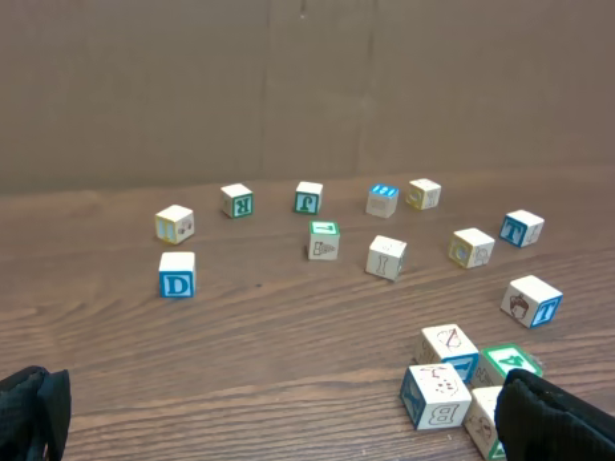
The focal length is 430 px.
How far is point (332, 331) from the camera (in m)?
0.360
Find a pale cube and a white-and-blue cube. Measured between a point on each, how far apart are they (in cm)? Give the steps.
Pale cube: at (388, 250), depth ≈ 41.8 cm
White-and-blue cube: at (178, 261), depth ≈ 38.7 cm
Gap across the image ≈ 19.7 cm
Depth gap = 41.8 − 38.7 = 3.1 cm
Straight-line distance = √(gap across the image² + depth gap²) = √(19.7² + 3.1²) = 19.9 cm
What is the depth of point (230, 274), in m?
0.427
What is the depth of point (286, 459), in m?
0.260
